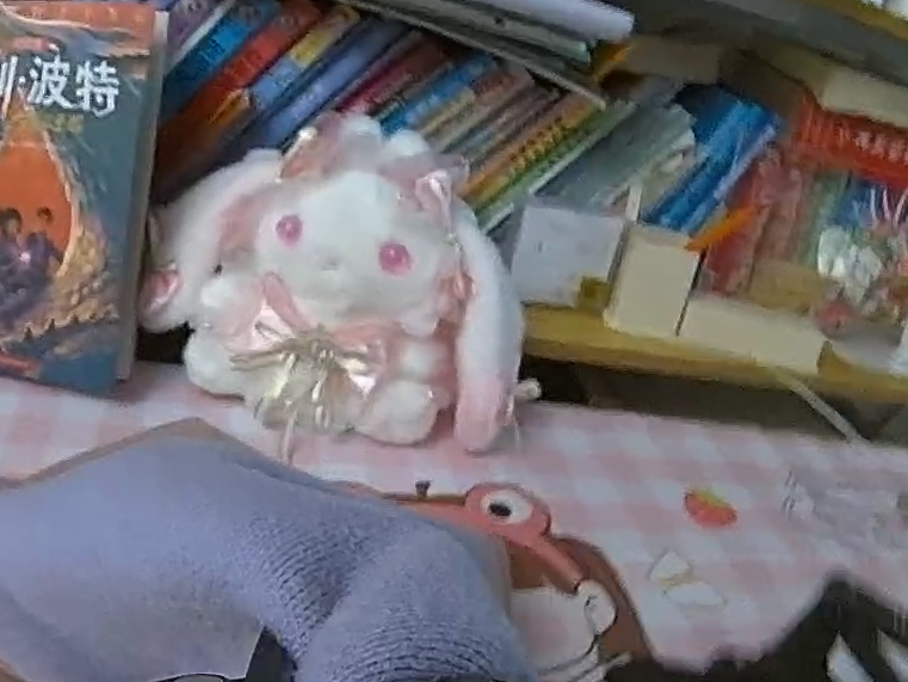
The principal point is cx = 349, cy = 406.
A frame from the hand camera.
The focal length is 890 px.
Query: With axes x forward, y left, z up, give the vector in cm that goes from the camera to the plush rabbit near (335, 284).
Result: 49.7, 0.3, 7.9
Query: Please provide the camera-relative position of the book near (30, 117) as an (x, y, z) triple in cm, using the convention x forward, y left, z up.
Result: 48.4, 18.4, 18.2
